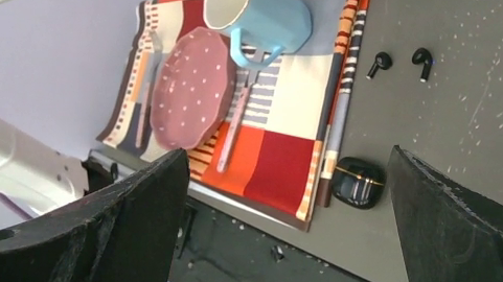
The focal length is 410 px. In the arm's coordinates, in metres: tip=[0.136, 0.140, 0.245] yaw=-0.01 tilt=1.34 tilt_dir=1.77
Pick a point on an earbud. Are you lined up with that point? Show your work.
Earbud: at (420, 56)
Where the gripper would land if it went straight down: (493, 218)
Error right in the picture ~ -0.035 m
Error up in the picture ~ 0.147 m
Picture right, in the arm's axes = (cos(yaw), sin(yaw)) = (cos(-0.01), sin(-0.01)) = (1.000, -0.010)
Picture up, in the arm's axes = (-sin(yaw), cos(yaw)) = (0.010, 1.000)
Move = error right * picture right + error up * picture up = -0.035 * (1.000, -0.010) + 0.147 * (0.010, 1.000) = (-0.034, 0.147) m
Goal = tip + move = (0.136, 0.140) + (-0.034, 0.147) = (0.102, 0.287) m
Length of the move = sqrt((-0.034)**2 + 0.147**2) = 0.151 m
Lined up (within 0.02 m)? 0.151 >= 0.02, so no
